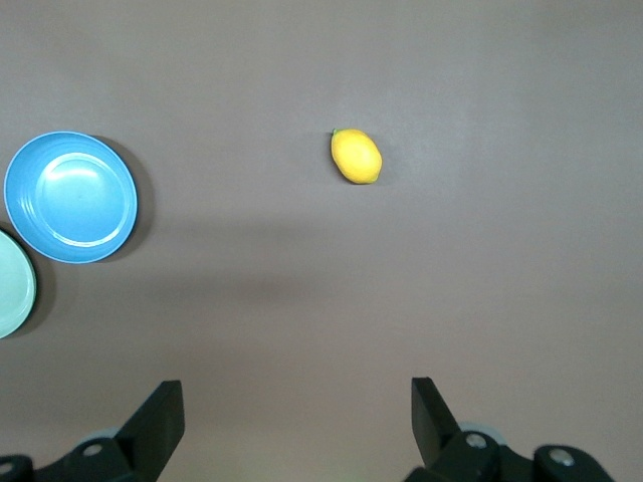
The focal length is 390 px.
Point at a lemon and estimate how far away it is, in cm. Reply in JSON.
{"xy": [354, 150], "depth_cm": 52.9}
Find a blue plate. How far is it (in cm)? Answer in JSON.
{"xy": [70, 191], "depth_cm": 58.6}
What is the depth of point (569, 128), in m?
0.58
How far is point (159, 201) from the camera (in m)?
0.60
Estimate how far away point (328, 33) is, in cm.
56.0
